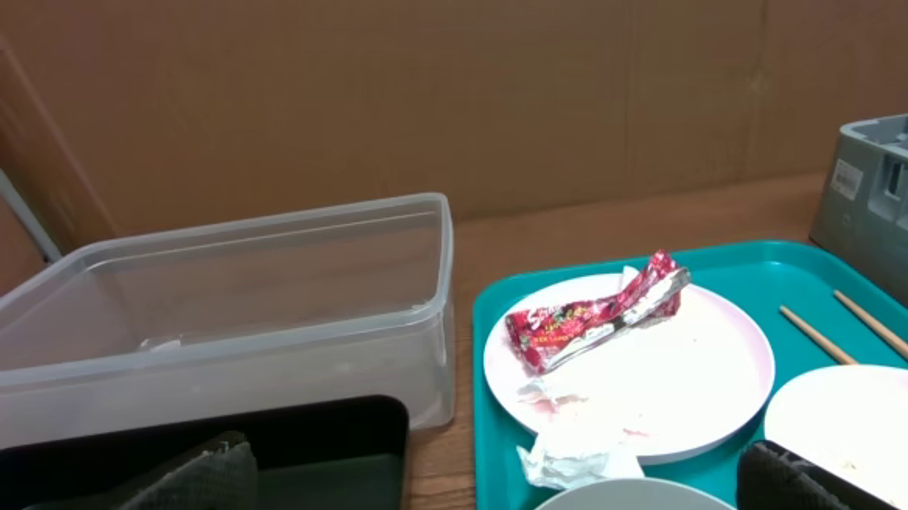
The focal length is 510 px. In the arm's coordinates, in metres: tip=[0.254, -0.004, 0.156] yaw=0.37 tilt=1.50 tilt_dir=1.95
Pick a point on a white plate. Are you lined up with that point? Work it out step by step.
White plate: pixel (706, 355)
Going straight down, the gripper lands: below the image
Gap right in the image: about 0.126 m
Gap up in the image: about 0.208 m
Image right, in the arm's axes = (cos(yaw), sin(yaw)) = (cos(0.37), sin(0.37)) = (0.932, 0.362)
Image up, in the arm's axes = (-sin(yaw), cos(yaw)) = (-0.362, 0.932)
Move = gap right * image right + gap up * image up = 0.126 * (0.932, 0.362) + 0.208 * (-0.362, 0.932) = (0.042, 0.239) m
Goal = tip + move = (0.254, -0.004) + (0.042, 0.239) = (0.296, 0.235) m
Length of the move = sqrt(0.042^2 + 0.239^2) = 0.243 m
Lined up (within 0.02 m)? 0.243 >= 0.02, so no
